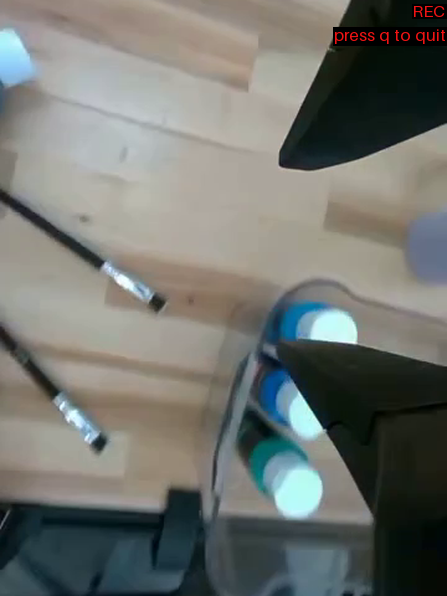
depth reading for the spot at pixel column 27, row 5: 26.6 centimeters.
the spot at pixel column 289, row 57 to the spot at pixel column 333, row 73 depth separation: 23.5 centimeters.
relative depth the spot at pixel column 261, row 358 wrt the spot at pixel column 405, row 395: 19.4 centimeters.
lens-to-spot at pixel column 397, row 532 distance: 3.5 centimeters.
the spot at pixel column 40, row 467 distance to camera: 27.7 centimeters.
